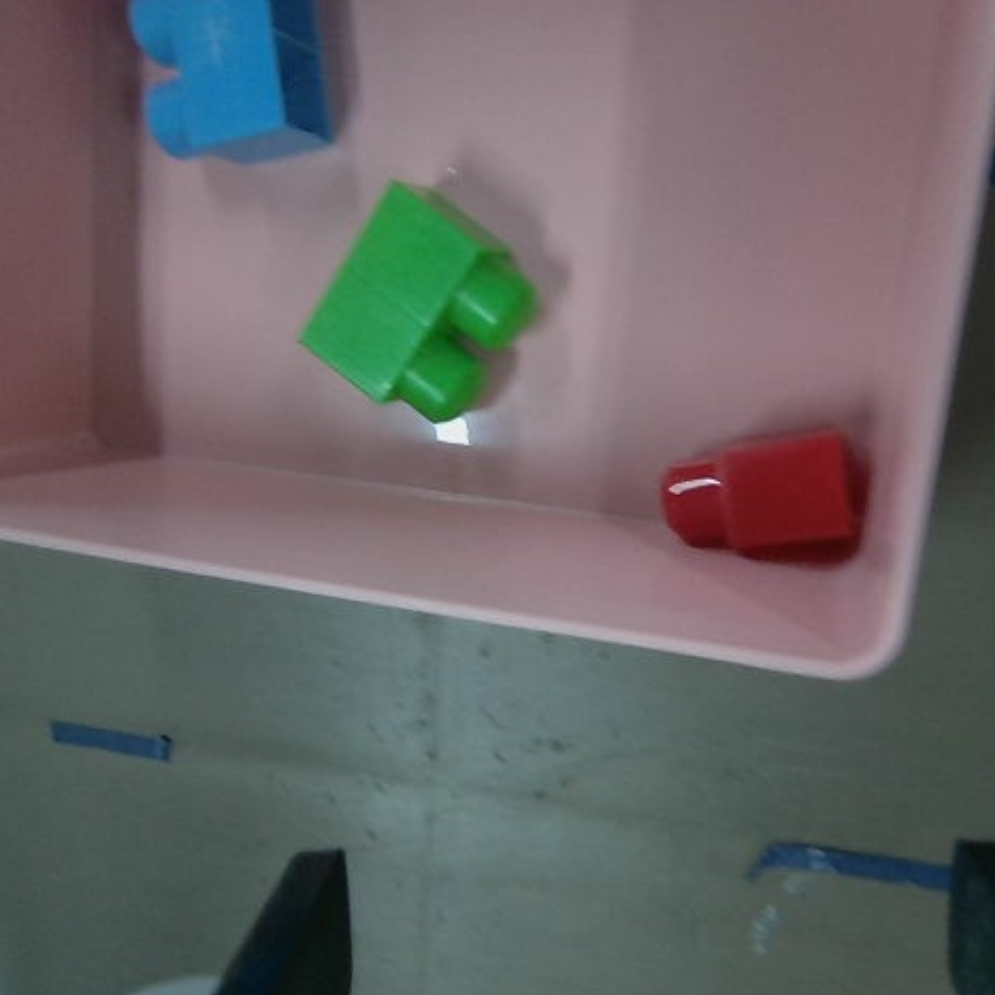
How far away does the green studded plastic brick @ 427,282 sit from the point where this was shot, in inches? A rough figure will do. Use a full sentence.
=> Measured from the camera, the green studded plastic brick @ 427,282 is 13 inches away.
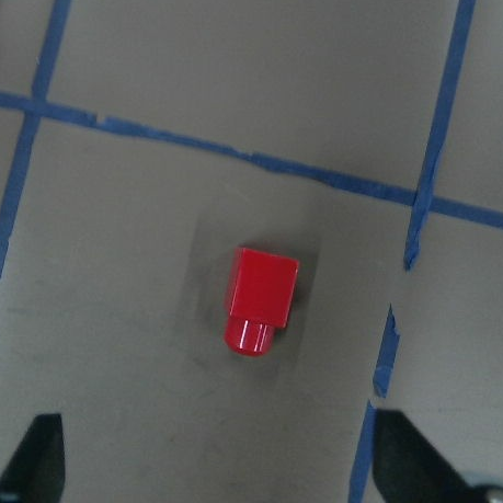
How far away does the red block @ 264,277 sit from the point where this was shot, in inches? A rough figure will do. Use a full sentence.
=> Measured from the camera, the red block @ 264,277 is 10 inches away.
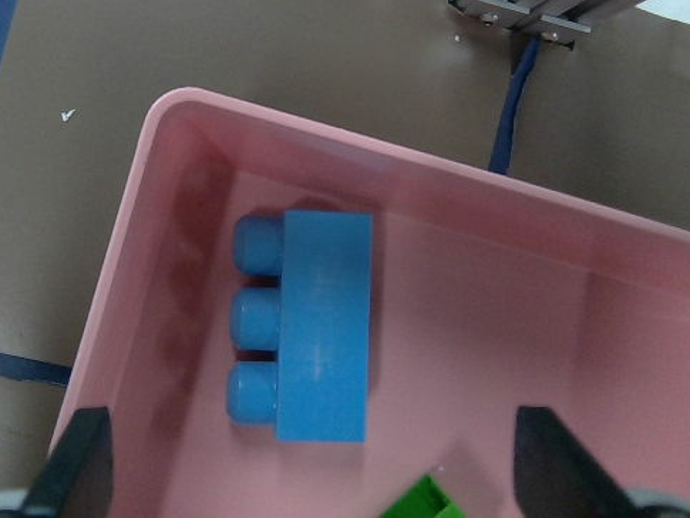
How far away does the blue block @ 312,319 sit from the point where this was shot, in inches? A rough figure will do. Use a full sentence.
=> Measured from the camera, the blue block @ 312,319 is 11 inches away.
